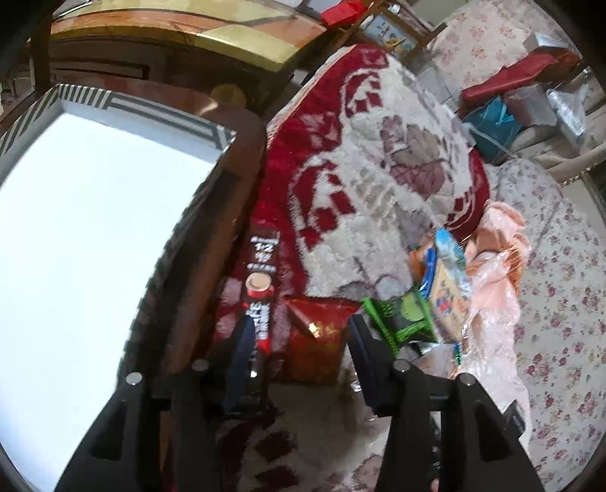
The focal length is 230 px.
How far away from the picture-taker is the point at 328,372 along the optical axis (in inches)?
5.99

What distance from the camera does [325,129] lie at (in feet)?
0.979

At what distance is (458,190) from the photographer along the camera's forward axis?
37.8 centimetres

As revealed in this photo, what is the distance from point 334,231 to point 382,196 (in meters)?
0.112

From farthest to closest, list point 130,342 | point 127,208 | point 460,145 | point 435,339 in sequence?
point 460,145 → point 435,339 → point 127,208 → point 130,342

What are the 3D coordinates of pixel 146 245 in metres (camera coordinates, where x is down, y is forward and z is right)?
(-0.009, 0.123, -0.097)

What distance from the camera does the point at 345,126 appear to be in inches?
12.32

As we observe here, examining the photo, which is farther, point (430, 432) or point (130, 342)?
point (130, 342)

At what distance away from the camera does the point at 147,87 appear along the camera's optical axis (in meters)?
0.155

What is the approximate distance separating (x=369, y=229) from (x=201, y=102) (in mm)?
226

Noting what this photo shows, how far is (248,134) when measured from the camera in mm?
196

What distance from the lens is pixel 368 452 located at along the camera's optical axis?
0.152 m

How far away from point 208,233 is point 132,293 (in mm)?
65

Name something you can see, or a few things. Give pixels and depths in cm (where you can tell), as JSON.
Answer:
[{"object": "dark coffee box", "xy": [261, 288], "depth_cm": 15.7}, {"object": "biscuit pack", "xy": [447, 288], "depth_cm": 22.5}, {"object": "red snack bag", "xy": [318, 341], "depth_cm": 14.7}, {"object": "white bin", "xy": [87, 235]}, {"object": "green packet", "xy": [402, 318], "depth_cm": 17.6}]

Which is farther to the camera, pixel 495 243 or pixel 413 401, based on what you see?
pixel 495 243

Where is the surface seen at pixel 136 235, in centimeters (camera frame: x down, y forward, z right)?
(-1.6, 12.2, -10.5)

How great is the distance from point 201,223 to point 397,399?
0.149 metres

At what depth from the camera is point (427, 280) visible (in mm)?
216
